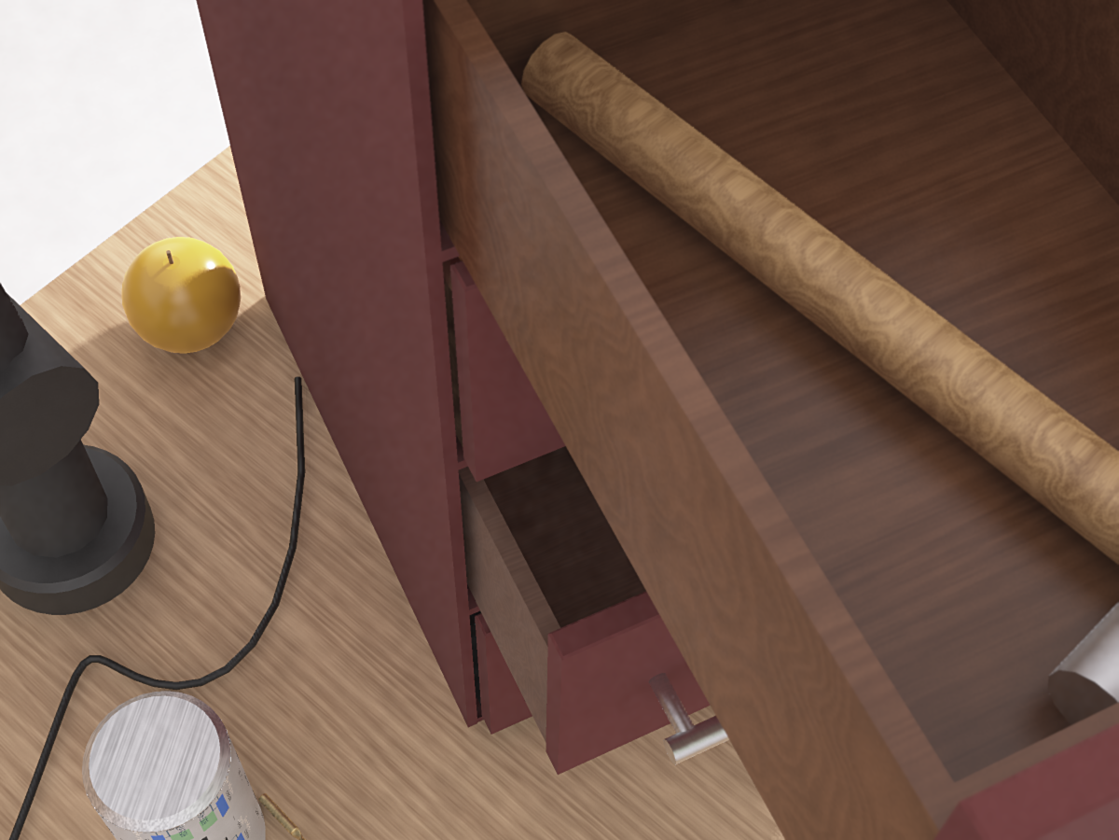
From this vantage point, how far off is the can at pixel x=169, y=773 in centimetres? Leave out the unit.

72.5

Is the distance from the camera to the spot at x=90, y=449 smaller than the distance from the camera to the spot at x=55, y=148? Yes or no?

yes

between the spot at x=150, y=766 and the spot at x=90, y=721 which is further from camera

spot at x=90, y=721

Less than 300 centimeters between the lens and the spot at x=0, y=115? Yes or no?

yes

